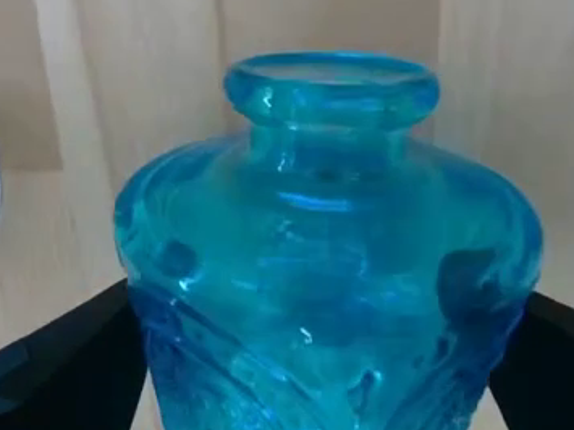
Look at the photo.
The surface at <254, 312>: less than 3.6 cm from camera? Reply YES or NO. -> NO
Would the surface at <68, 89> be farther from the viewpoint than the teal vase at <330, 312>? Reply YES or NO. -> YES
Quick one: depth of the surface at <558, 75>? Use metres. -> About 0.111 m
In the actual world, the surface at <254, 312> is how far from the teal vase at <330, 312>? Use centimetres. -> About 1.0 cm
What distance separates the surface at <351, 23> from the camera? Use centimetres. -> About 11.3 cm
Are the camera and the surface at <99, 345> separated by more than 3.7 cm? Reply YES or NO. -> YES
